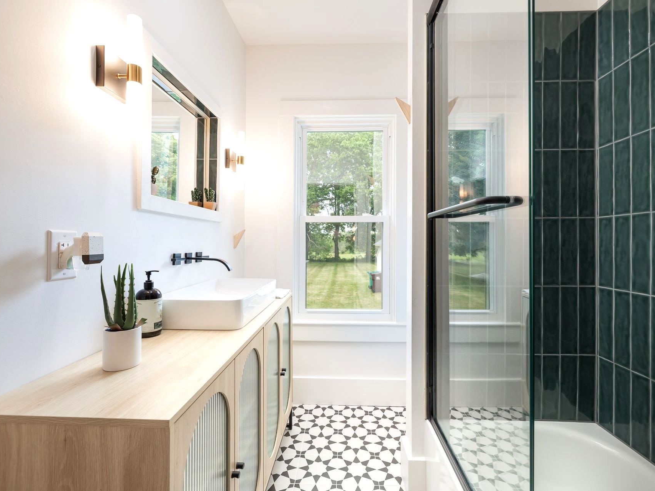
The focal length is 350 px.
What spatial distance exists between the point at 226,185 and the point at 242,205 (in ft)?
1.11

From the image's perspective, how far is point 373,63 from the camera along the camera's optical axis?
2484 millimetres

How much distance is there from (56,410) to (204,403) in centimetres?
27

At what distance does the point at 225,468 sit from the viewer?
97cm

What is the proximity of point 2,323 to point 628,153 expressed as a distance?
7.18ft

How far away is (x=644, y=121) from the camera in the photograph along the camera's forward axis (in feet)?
4.60

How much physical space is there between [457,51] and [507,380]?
1.11 metres

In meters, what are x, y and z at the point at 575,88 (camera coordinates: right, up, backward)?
(1.17, 0.74, -1.63)

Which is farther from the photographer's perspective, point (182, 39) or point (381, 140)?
point (381, 140)

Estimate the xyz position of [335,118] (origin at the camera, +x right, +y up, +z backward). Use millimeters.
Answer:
(60, 928, -2554)

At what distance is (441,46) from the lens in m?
1.42

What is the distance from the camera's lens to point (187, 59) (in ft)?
5.48

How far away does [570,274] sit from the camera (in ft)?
5.48

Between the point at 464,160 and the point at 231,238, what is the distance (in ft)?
5.14

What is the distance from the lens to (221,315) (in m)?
1.26

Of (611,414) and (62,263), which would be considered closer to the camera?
(62,263)

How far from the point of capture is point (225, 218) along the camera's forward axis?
7.07 ft

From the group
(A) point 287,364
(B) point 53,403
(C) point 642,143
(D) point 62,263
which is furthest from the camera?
(A) point 287,364

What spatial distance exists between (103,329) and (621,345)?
2.06 metres

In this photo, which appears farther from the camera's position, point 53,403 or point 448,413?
point 448,413

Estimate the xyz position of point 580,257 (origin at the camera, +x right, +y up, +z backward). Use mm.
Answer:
(1208, -57, -1647)

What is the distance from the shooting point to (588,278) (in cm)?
165

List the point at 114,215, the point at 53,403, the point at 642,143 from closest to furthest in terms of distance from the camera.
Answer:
1. the point at 53,403
2. the point at 114,215
3. the point at 642,143
